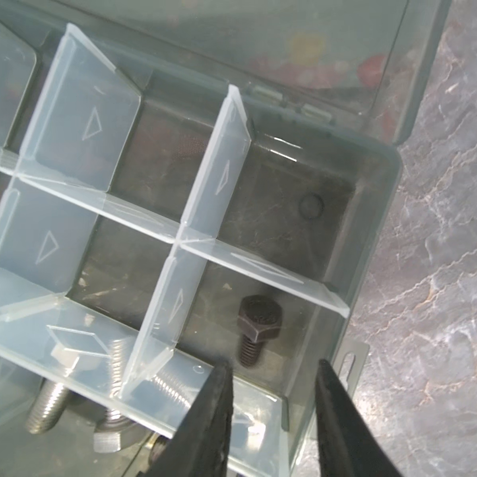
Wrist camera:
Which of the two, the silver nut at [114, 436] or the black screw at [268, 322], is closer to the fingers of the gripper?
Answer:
The black screw
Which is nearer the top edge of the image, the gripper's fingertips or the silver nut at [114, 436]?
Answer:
The gripper's fingertips
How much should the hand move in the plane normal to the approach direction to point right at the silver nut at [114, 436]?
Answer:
Left: 7.9 cm, then down: 6.1 cm
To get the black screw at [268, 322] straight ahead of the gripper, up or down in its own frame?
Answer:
Down
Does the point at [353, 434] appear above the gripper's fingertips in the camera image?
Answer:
No
